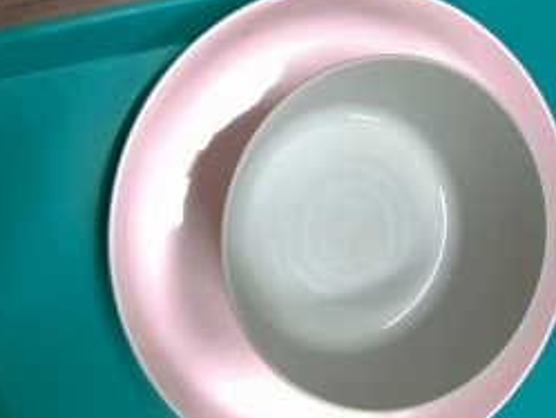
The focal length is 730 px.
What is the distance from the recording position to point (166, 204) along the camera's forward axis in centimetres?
26.3

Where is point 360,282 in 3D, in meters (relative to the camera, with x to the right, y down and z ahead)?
(0.034, 0.030, 0.291)

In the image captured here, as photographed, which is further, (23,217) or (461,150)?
(461,150)

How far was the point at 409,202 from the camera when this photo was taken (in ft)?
0.970

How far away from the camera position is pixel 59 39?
0.823ft

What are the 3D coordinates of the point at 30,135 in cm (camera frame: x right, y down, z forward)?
(-8.6, -2.5, 25.8)

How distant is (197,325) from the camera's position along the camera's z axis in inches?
10.57

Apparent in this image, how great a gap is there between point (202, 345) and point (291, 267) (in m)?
0.046

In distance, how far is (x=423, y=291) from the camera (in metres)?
0.297

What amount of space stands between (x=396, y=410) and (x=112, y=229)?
115 mm

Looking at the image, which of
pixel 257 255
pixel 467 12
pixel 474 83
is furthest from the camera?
pixel 467 12

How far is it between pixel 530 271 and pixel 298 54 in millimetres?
118

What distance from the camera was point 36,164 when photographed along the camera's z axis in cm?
25.9

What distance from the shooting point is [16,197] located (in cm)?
25.7

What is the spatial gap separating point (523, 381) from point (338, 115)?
14.8 cm

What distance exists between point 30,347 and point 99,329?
2.5 centimetres

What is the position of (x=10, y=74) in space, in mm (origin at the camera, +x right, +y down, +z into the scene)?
(-91, -45, 255)

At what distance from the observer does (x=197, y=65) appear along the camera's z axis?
0.255 meters

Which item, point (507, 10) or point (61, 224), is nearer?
point (61, 224)

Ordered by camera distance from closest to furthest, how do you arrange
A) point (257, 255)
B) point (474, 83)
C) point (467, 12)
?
point (474, 83) < point (257, 255) < point (467, 12)

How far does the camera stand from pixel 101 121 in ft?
0.869

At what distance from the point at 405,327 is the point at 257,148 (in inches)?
3.72
